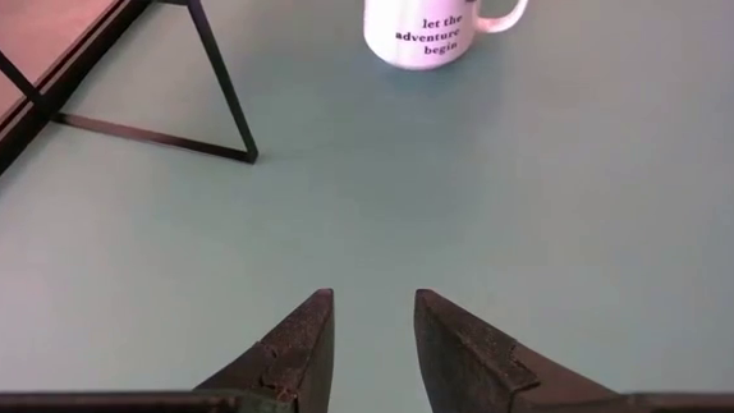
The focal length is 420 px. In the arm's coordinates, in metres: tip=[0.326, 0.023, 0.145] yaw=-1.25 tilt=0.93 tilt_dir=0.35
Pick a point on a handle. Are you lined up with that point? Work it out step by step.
Handle: pixel (489, 24)
Going straight down, the gripper lands at: (367, 410)
Error right in the picture ≈ 0.114 m
Error up in the picture ≈ 0.298 m
Picture right, in the arm's axes = (cos(yaw), sin(yaw)) = (cos(-1.25), sin(-1.25)) = (0.315, -0.949)
Picture up, in the arm's axes = (-sin(yaw), cos(yaw)) = (0.949, 0.315)
Move = error right × picture right + error up × picture up = 0.114 × (0.315, -0.949) + 0.298 × (0.949, 0.315) = (0.319, -0.014) m
Target = tip + move = (0.326, 0.023) + (0.319, -0.014) = (0.645, 0.009) m
Distance to move = √(0.319² + (-0.014)²) = 0.319 m
Lined up (within 0.02 m)? 0.319 ≥ 0.02, so no
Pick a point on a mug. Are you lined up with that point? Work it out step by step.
Mug: pixel (420, 31)
Going straight down, the gripper lands at: (367, 410)
Error right in the picture ≈ 0.050 m
Error up in the picture ≈ 0.266 m
Picture right, in the arm's axes = (cos(yaw), sin(yaw)) = (cos(-1.25), sin(-1.25)) = (0.315, -0.949)
Picture up, in the arm's axes = (-sin(yaw), cos(yaw)) = (0.949, 0.315)
Move = error right × picture right + error up × picture up = 0.050 × (0.315, -0.949) + 0.266 × (0.949, 0.315) = (0.268, 0.036) m
Target = tip + move = (0.326, 0.023) + (0.268, 0.036) = (0.594, 0.059) m
Distance to move = √(0.268² + 0.036²) = 0.270 m
Lined up (within 0.02 m)? 0.270 ≥ 0.02, so no
